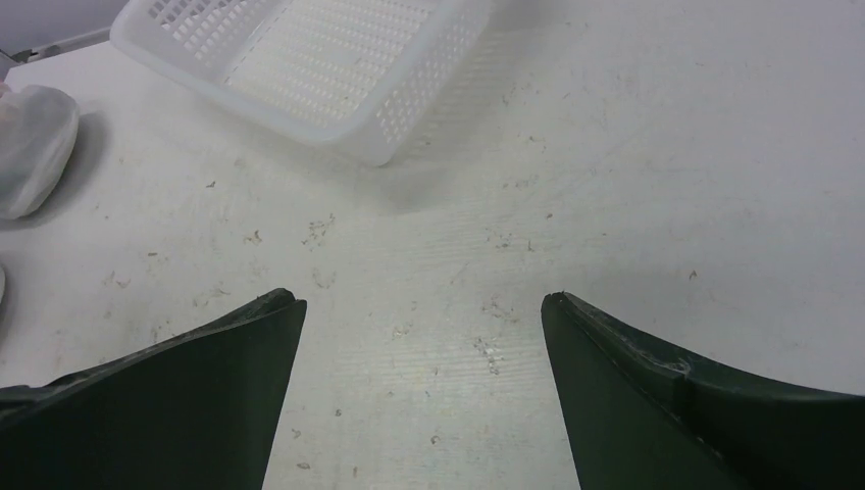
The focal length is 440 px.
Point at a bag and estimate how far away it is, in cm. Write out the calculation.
Location: (37, 109)
Opposite edges: (39, 87), (39, 206)
Span in pixels = 206 - 87 = 119 px
True span ≈ 13.7 cm
Depth = focal length · true span / span in pixels = 440 · 13.7 / 119 = 50.7 cm
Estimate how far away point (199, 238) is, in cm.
44.2
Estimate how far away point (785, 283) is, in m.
0.28
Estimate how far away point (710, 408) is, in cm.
6.2
